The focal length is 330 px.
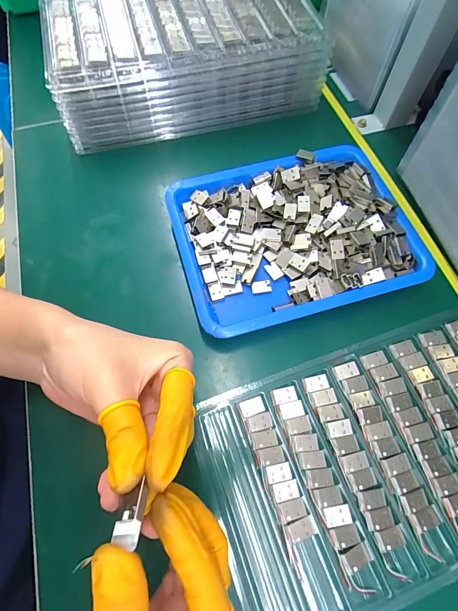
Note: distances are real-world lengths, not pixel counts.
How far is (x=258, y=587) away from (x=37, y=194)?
41.1 centimetres

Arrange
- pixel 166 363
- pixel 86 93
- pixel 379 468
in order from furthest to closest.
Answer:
pixel 86 93, pixel 379 468, pixel 166 363

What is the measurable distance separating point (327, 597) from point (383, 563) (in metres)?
0.043

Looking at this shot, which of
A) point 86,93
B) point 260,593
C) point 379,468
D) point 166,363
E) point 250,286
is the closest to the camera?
point 166,363

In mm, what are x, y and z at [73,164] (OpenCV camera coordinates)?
(-182, -165, 388)

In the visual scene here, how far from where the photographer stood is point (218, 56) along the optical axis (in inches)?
13.49

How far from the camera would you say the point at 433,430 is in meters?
0.255

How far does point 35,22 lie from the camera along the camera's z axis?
0.485 meters

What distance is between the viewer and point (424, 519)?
0.753 feet

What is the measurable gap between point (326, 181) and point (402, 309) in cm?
14.8

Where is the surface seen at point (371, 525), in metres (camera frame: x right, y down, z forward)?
(0.098, 0.151, 0.228)

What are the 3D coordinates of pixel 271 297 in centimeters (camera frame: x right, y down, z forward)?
(3.9, -0.8, 30.5)

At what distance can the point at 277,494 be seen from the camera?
0.775ft

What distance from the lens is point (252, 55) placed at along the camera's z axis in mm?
349

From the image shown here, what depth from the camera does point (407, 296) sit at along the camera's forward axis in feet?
0.982

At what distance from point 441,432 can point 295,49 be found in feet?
1.290

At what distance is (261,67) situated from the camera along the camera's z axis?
358mm

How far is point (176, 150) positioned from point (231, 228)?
161mm

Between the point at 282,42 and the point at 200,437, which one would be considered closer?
the point at 200,437

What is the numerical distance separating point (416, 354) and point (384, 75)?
1.041 feet

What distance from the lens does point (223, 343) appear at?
28.0 cm

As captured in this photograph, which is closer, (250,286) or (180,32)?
(250,286)
